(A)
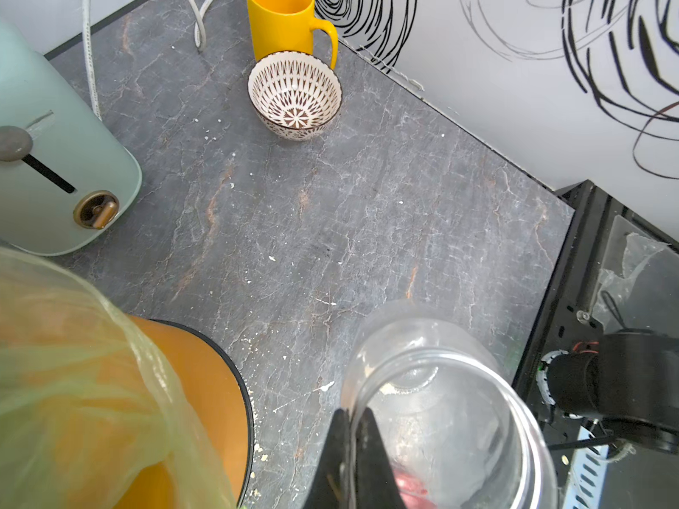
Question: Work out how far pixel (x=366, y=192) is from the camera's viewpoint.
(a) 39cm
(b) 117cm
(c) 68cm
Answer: a

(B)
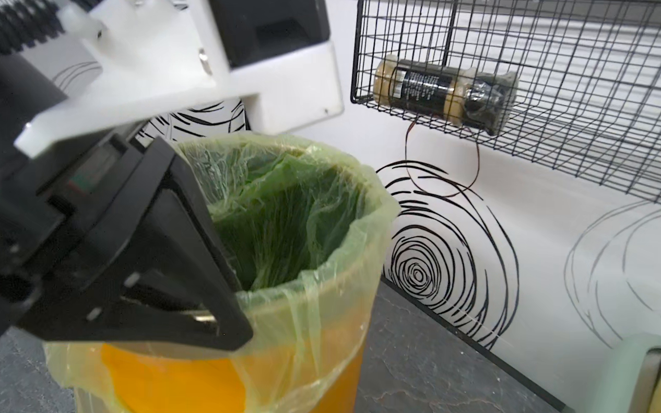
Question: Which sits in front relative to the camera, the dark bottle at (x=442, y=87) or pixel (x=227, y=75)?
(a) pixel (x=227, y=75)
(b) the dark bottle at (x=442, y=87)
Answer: a

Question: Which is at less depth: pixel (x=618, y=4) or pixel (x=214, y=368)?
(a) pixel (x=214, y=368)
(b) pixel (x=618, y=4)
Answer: a

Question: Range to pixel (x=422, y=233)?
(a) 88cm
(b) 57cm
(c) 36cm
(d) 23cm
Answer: b

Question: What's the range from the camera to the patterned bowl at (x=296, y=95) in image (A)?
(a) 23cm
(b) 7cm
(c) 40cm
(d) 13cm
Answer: c

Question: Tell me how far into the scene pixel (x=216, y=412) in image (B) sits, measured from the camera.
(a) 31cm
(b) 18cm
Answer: b

